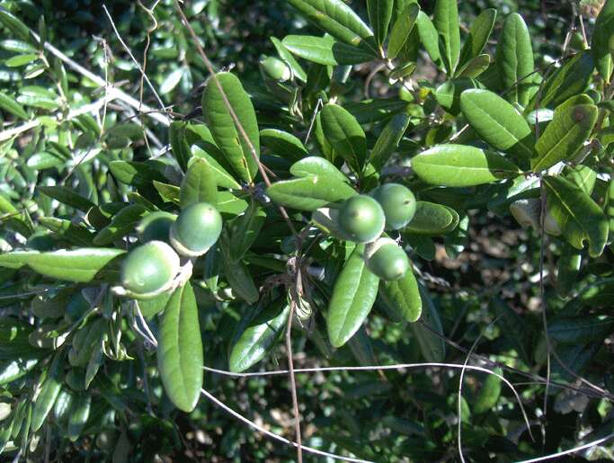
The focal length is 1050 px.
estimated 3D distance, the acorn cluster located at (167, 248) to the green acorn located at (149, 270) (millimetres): 13
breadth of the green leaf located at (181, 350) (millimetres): 12
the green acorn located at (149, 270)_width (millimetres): 13
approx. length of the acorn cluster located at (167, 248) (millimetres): 32
